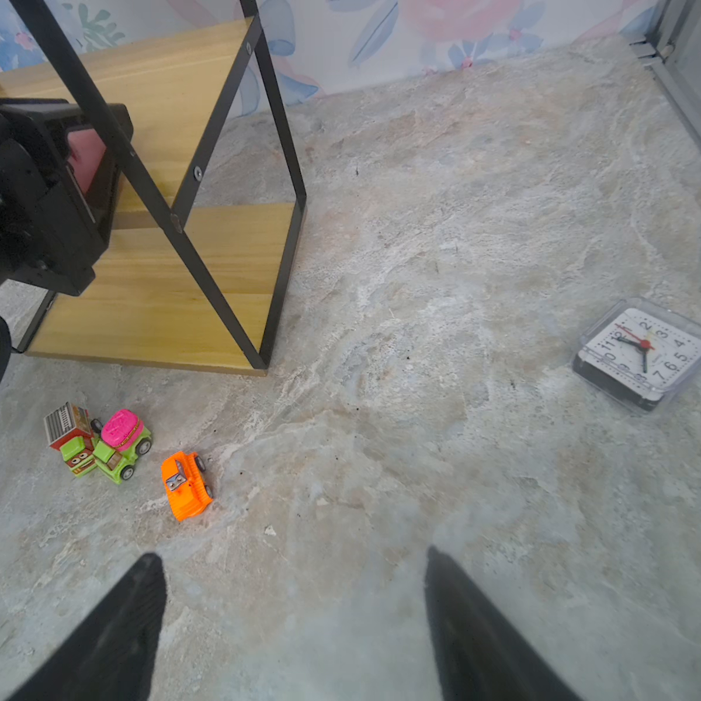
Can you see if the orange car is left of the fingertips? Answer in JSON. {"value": true}
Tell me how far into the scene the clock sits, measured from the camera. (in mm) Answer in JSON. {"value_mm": 257}
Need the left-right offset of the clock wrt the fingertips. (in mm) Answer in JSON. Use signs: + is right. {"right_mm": 233}
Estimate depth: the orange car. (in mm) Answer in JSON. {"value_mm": 294}
